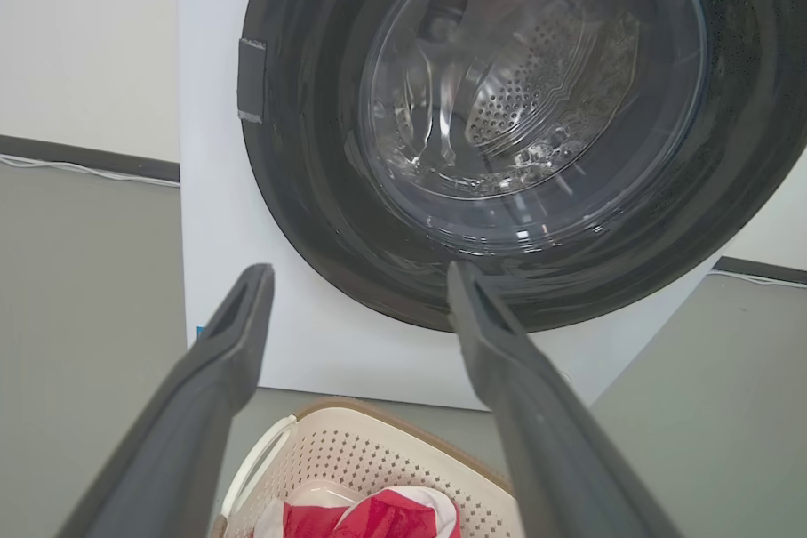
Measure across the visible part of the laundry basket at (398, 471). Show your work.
Actual size: about 26.1 cm
Opposite edges: (237, 471), (490, 471)
Size in the image = 490 - 237 = 253 px
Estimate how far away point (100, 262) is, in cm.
79.1
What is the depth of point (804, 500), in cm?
64.3
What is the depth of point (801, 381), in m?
0.856
